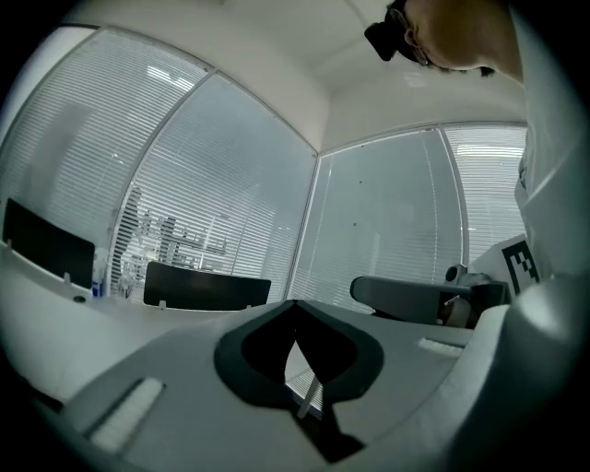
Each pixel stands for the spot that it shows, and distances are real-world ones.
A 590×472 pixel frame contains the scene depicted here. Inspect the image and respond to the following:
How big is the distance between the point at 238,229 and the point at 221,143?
1.710ft

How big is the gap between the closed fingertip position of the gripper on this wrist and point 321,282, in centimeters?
89.2

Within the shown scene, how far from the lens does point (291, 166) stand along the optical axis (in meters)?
1.055

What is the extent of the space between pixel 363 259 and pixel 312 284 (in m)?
0.414

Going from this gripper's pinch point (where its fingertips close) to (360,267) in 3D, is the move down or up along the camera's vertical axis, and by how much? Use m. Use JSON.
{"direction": "down", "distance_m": 0.151}

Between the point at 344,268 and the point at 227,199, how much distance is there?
2.715 feet

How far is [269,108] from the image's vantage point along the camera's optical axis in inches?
33.58

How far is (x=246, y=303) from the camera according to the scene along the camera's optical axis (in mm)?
820

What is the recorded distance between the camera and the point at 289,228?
108.1cm

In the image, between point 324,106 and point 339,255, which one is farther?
point 324,106

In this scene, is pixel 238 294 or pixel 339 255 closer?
pixel 238 294

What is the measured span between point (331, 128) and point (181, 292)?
185.8 centimetres

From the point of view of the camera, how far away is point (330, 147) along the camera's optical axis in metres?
1.187

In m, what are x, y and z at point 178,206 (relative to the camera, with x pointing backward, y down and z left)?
(-0.559, -0.133, 0.572)

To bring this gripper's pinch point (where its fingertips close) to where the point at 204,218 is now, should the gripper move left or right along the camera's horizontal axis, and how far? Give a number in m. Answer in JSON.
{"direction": "left", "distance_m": 0.487}

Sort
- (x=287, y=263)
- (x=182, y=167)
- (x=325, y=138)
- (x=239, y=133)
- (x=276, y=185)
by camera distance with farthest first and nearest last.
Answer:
(x=325, y=138) > (x=287, y=263) > (x=276, y=185) > (x=239, y=133) > (x=182, y=167)

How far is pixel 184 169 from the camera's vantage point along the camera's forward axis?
0.557m

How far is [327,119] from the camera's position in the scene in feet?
4.382

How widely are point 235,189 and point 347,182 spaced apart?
0.794m

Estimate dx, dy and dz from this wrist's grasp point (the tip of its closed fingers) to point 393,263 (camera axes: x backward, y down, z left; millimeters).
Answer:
(-554, 107, -531)

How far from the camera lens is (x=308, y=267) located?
104.6cm

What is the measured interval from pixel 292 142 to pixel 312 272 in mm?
1066

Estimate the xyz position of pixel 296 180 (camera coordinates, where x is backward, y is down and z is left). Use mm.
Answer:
(-1098, -443, -11)

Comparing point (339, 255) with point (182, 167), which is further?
point (339, 255)

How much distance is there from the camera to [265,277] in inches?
37.25

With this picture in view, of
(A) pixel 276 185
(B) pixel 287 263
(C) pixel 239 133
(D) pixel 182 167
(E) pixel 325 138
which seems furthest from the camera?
(E) pixel 325 138

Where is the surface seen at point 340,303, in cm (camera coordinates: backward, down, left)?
(-80.1, 44.1, -28.8)
